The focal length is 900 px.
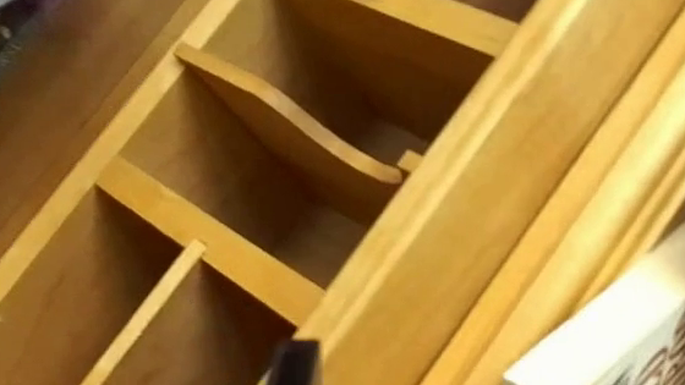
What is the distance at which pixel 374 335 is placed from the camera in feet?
0.915

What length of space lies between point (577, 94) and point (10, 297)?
0.284 meters

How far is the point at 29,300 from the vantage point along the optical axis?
1.456ft

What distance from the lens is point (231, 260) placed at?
378 millimetres

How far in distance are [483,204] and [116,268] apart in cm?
24.7

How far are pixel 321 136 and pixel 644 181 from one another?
0.580 ft

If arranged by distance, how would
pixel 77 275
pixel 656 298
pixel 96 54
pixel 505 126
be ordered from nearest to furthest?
pixel 656 298, pixel 505 126, pixel 77 275, pixel 96 54

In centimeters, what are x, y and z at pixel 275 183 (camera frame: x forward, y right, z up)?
(52.8, -3.8, 0.4)

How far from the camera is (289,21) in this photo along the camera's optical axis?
0.493 m

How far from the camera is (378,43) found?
45.9 cm

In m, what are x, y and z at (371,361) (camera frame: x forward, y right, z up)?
(0.280, 0.009, -0.053)

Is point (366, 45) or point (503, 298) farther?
point (366, 45)

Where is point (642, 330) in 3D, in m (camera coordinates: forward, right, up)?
(0.256, 0.088, -0.040)

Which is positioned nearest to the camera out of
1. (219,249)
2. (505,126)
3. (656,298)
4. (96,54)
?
(656,298)

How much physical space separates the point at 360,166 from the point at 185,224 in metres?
0.082

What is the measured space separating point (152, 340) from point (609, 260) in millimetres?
209

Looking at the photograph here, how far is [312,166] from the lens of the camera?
0.472 meters

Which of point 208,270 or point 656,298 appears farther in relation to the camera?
point 208,270

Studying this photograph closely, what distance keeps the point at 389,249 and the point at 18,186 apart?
391mm

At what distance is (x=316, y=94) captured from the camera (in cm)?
52.7

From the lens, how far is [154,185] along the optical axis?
1.384ft

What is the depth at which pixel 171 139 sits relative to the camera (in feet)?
1.534

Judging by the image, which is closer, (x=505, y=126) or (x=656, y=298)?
(x=656, y=298)
